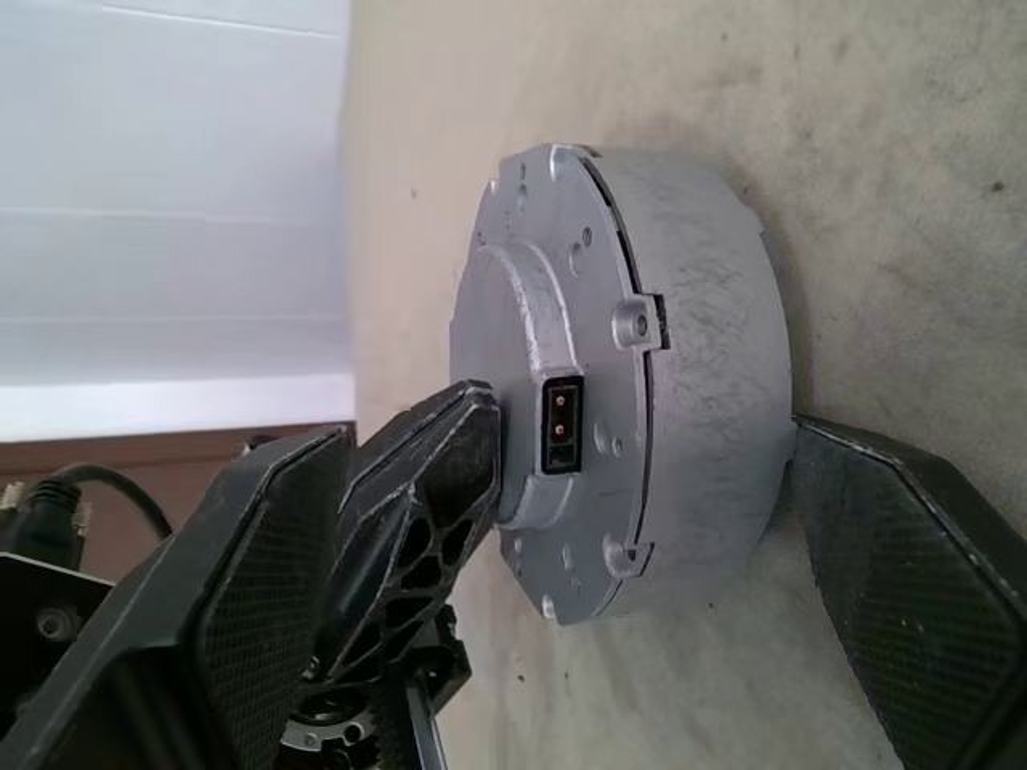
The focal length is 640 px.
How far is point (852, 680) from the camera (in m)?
0.089
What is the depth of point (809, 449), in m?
0.088
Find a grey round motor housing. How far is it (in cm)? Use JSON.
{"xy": [618, 313], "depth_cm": 9.2}
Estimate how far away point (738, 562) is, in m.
0.100
